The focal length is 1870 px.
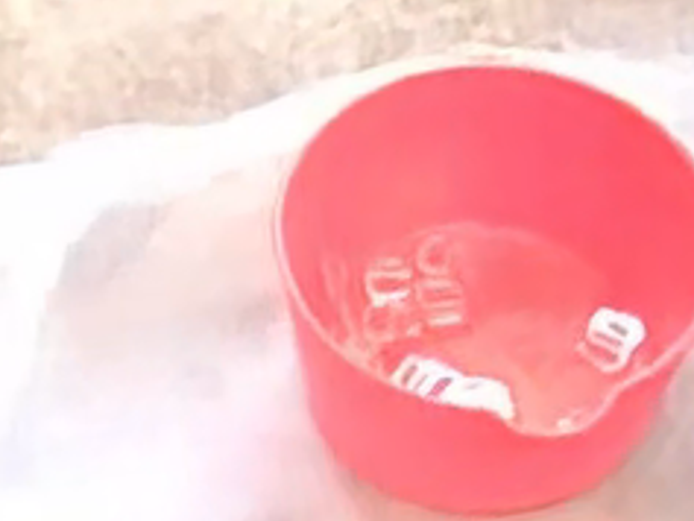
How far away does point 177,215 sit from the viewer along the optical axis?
730mm

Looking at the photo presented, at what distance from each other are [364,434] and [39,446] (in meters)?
0.11

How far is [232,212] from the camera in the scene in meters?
0.73

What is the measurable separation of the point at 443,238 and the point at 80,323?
0.14m

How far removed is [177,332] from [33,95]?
0.33 metres

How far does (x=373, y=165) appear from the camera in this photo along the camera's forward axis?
698 millimetres

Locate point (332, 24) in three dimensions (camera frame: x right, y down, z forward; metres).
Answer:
(-0.008, -0.126, 0.997)

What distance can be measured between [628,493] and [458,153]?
0.14 m

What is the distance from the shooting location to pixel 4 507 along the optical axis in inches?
23.66

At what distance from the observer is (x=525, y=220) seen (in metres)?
0.71

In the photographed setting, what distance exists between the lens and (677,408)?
2.273 ft

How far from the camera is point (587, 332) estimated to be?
712 mm

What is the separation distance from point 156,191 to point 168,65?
25.3 centimetres

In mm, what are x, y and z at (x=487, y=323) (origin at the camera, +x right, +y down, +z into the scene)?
(53, 24, 717)

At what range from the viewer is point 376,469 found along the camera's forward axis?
63.0 cm

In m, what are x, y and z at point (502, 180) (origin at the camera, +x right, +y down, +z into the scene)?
(0.058, -0.030, 0.707)

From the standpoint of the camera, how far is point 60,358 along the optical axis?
65.9cm
